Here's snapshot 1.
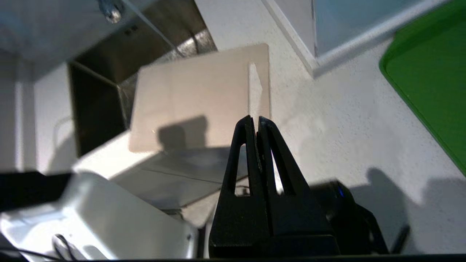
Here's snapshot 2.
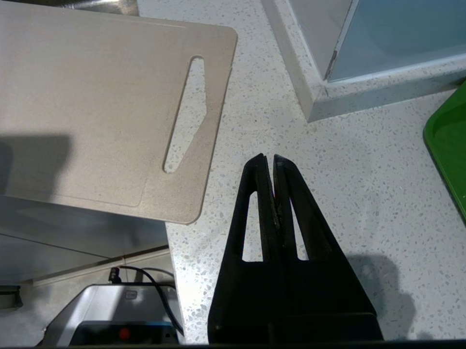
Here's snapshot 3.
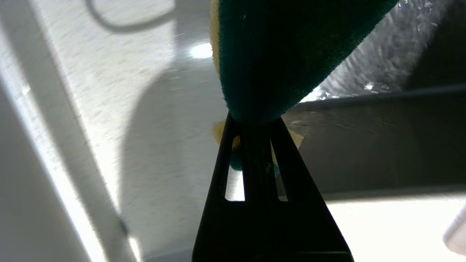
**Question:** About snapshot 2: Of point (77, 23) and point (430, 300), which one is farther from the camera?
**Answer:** Point (77, 23)

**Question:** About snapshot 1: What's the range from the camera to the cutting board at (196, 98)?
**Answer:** 23.6 inches

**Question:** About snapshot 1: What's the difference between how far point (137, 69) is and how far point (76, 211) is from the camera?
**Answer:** 27.0 inches

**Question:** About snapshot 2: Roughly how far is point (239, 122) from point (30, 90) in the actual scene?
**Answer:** 10.0 inches

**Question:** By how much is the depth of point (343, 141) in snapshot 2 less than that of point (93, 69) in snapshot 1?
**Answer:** 21.5 inches

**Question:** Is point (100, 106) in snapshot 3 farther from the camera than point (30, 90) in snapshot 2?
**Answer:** Nope

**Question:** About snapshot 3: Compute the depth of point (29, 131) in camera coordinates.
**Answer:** 9.1 inches

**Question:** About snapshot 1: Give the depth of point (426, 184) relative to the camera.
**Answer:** 15.1 inches

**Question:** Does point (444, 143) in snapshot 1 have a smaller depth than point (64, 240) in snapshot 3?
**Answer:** Nope

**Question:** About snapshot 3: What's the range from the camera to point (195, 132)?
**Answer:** 10.8 inches

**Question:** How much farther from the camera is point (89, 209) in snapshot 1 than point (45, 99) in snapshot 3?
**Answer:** 2.2 inches

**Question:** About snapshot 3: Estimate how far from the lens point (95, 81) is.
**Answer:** 10.0 inches

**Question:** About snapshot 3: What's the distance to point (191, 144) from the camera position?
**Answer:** 11.1 inches

